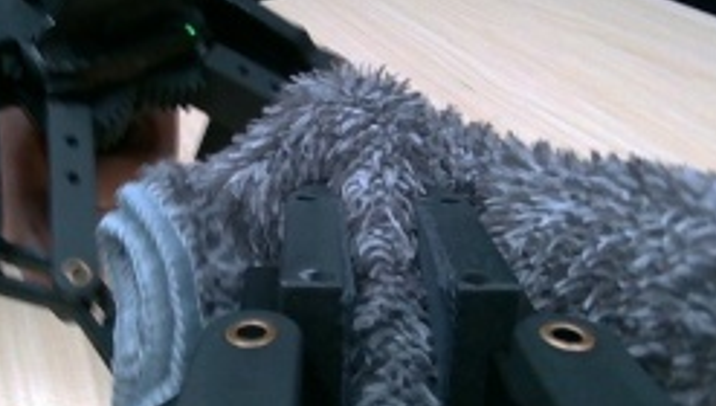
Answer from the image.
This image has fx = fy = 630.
> Tell me the distance from the camera to the surface at (169, 47). In cm, please. Leave out the unit.
17.0
> What's the depth of the grey cloth at (627, 259) in this frame? In cm, please. Leave out the unit.
9.1
> Which of the surface at (569, 207) and the surface at (186, 73) is at the front, depth-wise?
surface at (569, 207)
> For this image, determine the depth of the surface at (143, 288). In cm, please. Leave out the unit.
9.1
> What is the true 3D distance from the surface at (473, 320) to the grey cloth at (627, 259)? In cm, please. Leave out the unit.
3.1
> Now determine: the surface at (639, 372) or the surface at (291, 129), which is farther from the camera?
surface at (291, 129)
> I want to know how far the surface at (473, 320) is from the camera. In cm, please. Leave out the unit.
7.3
> What distance is there between the surface at (569, 207) and the surface at (186, 73)? In cm, please. Leave out the unit.
11.7
